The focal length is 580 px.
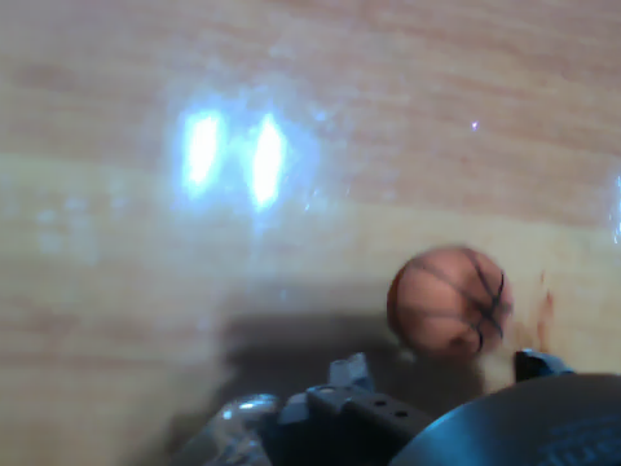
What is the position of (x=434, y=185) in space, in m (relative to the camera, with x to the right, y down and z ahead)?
(0.072, -0.028, 0.340)

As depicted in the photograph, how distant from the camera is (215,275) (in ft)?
1.072

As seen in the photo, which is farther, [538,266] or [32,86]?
[538,266]

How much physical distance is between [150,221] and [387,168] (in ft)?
0.446

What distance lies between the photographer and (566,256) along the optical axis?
13.62 inches

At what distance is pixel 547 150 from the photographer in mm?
347

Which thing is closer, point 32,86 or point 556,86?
point 32,86

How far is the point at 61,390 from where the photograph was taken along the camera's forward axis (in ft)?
1.041

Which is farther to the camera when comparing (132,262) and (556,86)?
(556,86)

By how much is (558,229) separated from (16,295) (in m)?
0.306

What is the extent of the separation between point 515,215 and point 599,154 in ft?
0.215

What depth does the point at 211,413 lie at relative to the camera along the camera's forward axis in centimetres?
32.4

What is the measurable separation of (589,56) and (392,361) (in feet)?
0.720

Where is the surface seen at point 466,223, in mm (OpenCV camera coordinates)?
(92, -6, 341)

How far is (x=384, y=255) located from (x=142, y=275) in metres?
0.135

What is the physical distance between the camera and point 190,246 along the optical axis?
0.326 m

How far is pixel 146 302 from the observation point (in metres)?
0.323

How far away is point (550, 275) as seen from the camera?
1.131 feet

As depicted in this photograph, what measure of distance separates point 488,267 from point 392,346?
0.258 feet

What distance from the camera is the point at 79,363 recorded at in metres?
0.319

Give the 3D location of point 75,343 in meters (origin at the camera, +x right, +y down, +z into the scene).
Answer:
(-0.125, 0.059, 0.319)
